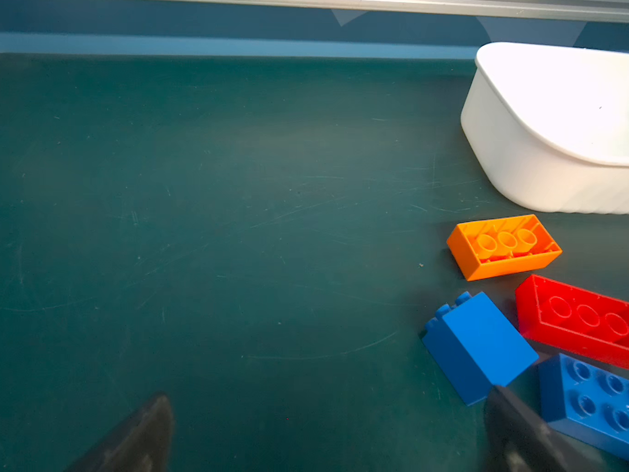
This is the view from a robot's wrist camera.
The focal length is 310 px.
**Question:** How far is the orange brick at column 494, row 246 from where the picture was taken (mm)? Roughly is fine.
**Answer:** 202

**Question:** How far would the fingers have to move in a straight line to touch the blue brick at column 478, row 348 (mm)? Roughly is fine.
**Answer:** 94

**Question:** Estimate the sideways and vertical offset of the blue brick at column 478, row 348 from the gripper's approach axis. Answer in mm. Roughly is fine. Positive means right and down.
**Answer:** (75, 32)

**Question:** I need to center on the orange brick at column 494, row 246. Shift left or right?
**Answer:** right

